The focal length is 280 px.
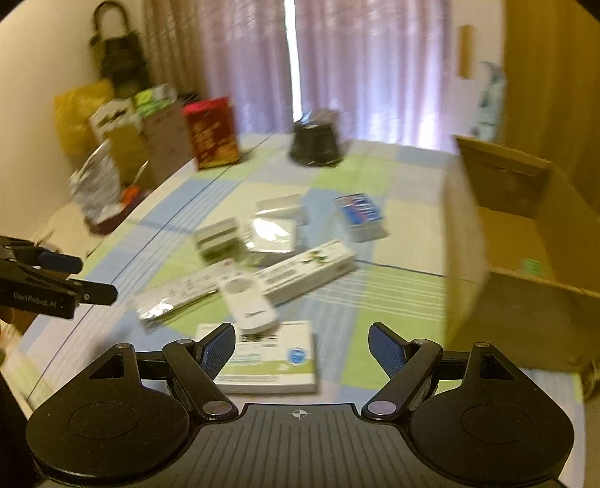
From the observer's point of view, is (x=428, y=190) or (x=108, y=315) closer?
(x=108, y=315)

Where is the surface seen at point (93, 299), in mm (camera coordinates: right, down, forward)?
(-168, 33, 183)

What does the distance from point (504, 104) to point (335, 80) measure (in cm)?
118.7

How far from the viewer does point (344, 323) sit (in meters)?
0.303

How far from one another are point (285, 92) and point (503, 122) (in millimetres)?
1312

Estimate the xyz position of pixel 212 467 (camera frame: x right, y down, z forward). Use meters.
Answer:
(-0.016, 0.038, 0.039)

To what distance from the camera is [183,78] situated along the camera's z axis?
151.5 centimetres

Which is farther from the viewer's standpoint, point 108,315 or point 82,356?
point 108,315

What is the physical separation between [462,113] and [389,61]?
552 mm

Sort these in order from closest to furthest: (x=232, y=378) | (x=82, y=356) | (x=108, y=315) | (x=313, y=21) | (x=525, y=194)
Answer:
(x=232, y=378)
(x=82, y=356)
(x=108, y=315)
(x=525, y=194)
(x=313, y=21)

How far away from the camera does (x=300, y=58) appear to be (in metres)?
1.251

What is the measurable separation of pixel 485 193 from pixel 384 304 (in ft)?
1.043

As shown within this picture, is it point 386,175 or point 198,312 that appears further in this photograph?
point 386,175

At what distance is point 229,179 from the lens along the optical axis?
574 millimetres

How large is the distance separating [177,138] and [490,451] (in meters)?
1.564

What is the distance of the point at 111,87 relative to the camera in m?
1.142

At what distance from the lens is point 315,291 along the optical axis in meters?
0.340

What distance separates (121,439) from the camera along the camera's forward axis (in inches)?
1.55

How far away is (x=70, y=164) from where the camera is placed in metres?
1.181

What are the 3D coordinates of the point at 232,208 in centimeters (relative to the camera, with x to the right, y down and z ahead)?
(-12.0, -9.2, 49.1)

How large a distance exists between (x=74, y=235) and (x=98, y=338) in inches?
42.23

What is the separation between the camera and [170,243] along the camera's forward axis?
433mm

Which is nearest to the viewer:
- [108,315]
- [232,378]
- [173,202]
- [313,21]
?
[232,378]
